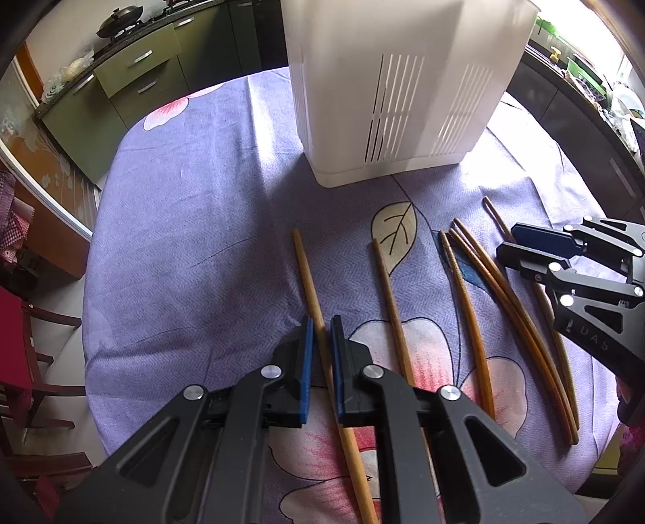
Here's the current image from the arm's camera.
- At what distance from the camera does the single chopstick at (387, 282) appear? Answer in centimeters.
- 13.6 centimeters.
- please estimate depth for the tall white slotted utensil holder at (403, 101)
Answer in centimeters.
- The depth is 10.4 centimeters.
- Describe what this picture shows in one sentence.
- Black gripper jaws reach over a table covered with a purple floral cloth, where several thin wooden sticks lie near a white slotted container in a kitchen.
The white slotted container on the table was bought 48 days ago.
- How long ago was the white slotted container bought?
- 48 days ago
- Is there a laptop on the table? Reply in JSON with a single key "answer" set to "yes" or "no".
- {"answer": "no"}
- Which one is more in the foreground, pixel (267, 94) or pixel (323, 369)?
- Pretty sure it's pixel (323, 369).
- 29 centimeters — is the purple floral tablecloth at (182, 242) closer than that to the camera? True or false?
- True.
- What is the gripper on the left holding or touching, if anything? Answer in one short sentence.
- It appears to have a thin wooden stick between its jaws.
